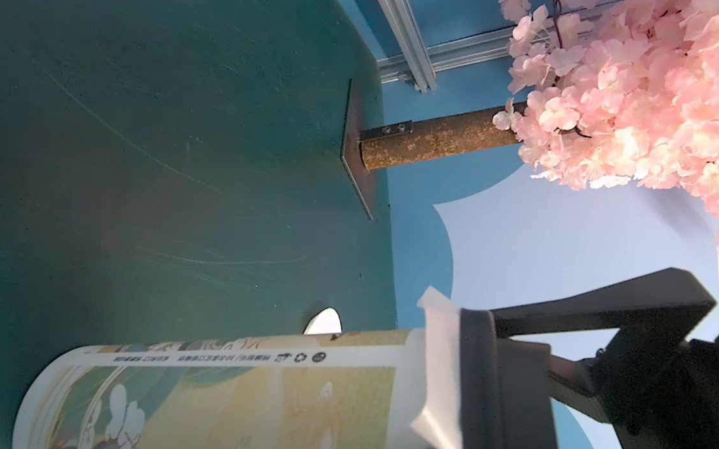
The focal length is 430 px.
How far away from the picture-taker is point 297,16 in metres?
0.438

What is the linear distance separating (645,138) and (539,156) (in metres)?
0.102

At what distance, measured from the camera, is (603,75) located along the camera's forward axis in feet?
1.472

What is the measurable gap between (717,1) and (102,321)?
49.2 cm

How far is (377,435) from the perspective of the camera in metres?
0.102

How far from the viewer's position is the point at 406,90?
77.7 cm

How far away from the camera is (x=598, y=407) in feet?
0.554

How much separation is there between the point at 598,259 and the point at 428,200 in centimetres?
28.0

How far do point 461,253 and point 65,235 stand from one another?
66.3cm

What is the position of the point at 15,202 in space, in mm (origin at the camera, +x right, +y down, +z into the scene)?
(-139, -8, 164)

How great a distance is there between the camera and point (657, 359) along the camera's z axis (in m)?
0.152

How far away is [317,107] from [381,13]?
0.736 feet

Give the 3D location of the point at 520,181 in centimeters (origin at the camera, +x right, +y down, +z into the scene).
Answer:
(26.6, -6.8, 74.1)

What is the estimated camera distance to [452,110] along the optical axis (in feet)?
2.484

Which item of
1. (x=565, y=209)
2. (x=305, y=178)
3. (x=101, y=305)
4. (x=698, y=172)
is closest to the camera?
(x=101, y=305)

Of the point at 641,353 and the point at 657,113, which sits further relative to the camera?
the point at 657,113

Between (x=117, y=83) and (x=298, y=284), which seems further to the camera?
(x=298, y=284)

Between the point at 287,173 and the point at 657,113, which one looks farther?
the point at 657,113

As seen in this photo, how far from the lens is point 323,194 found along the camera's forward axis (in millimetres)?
473

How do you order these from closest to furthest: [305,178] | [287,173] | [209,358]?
[209,358] < [287,173] < [305,178]

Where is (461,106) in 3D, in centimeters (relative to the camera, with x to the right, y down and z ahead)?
(17.3, -19.0, 75.3)

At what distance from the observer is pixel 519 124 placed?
51.2 centimetres

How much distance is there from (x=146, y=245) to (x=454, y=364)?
183 mm
